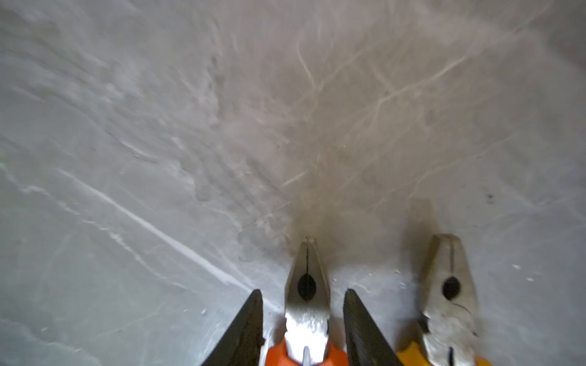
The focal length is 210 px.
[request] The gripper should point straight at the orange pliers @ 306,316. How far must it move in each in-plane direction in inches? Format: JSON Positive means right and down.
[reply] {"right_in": 0.1, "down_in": 0.4}
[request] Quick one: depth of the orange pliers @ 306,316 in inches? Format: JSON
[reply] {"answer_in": 3.9}
